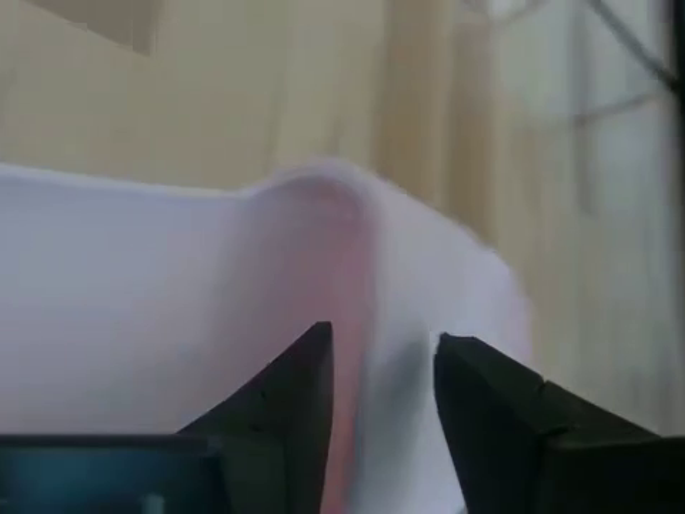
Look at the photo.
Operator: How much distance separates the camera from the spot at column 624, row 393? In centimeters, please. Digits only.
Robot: 30.4
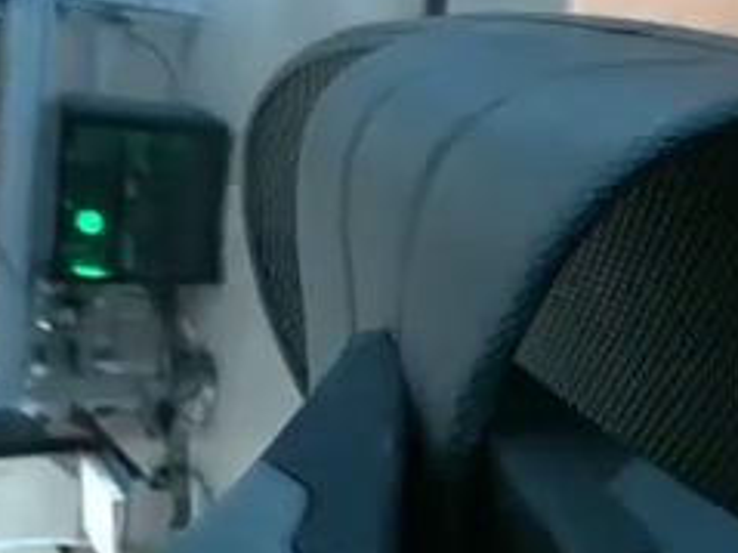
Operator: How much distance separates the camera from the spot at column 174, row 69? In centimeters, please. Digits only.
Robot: 307.1
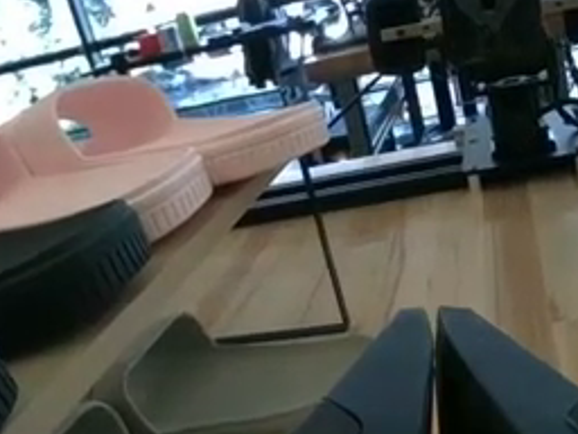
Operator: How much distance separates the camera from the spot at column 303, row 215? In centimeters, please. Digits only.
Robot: 80.8
